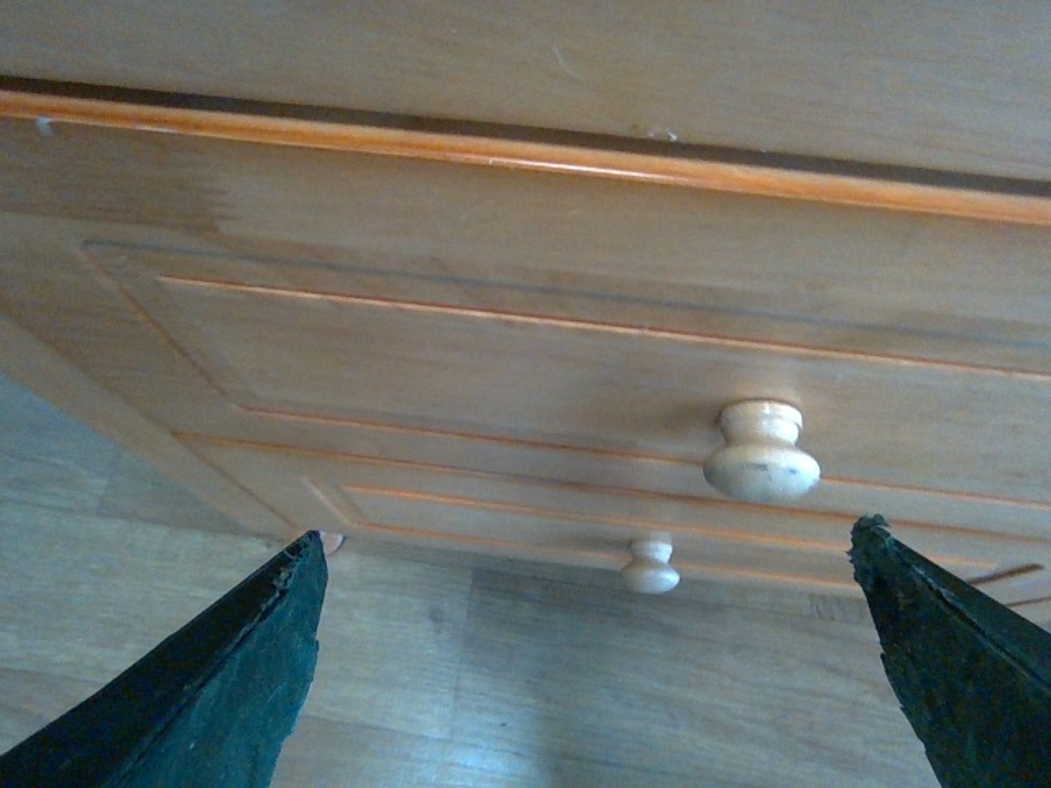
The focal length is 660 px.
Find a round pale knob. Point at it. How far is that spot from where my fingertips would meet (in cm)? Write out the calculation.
Where the fingertips would meet: at (577, 548), depth ≈ 10.0 cm
Round pale knob: at (761, 467), depth ≈ 13.5 cm
Forward = object depth - fingertip depth = 13.5 - 10.0 = 3.5 cm
Right of the fingertips ≈ 4.1 cm
Down from the fingertips ≈ -0.9 cm
Straight-line distance = √(forward² + right² + down²) = √(3.5² + 4.1² + (-0.9)²) = 5.5 cm
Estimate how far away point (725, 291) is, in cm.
10.7
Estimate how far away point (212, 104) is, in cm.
8.7
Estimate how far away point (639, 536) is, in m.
0.277
